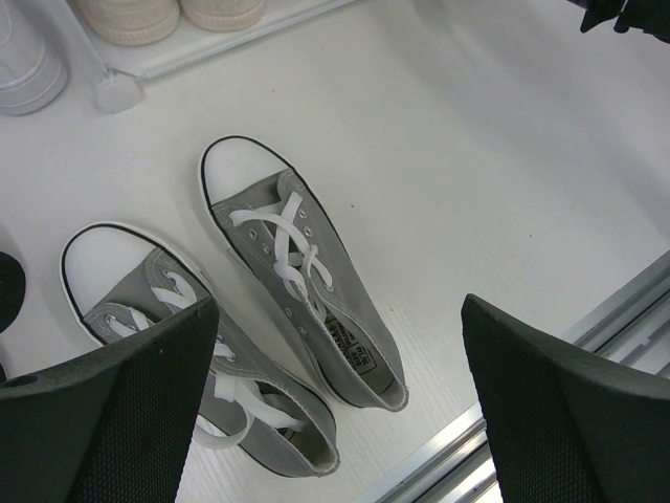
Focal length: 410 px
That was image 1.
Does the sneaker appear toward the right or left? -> left
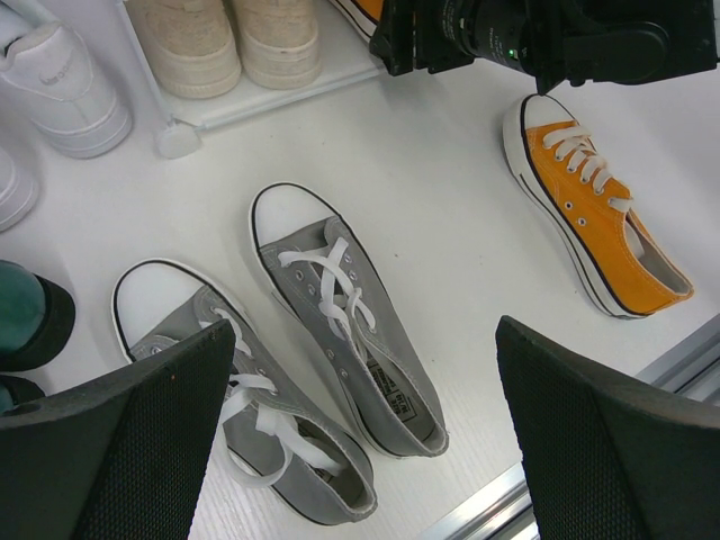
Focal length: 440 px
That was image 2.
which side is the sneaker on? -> right
